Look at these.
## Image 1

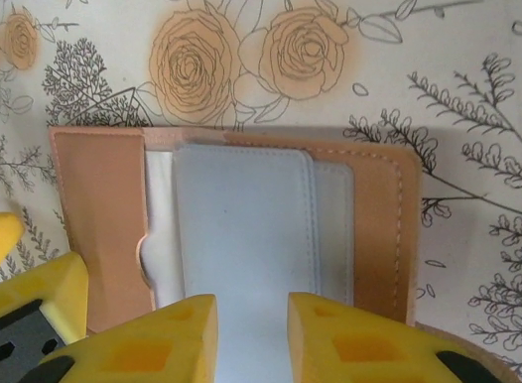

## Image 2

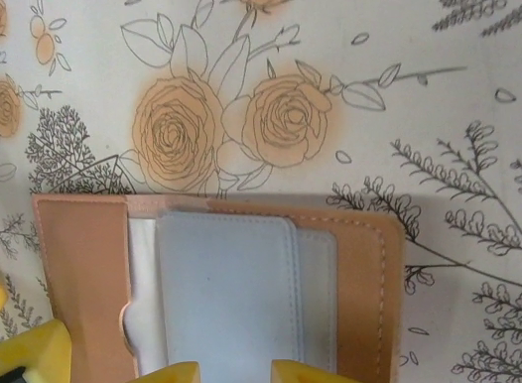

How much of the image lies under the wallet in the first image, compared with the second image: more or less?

More

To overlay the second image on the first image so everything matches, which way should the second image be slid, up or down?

Up

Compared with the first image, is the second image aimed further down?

No

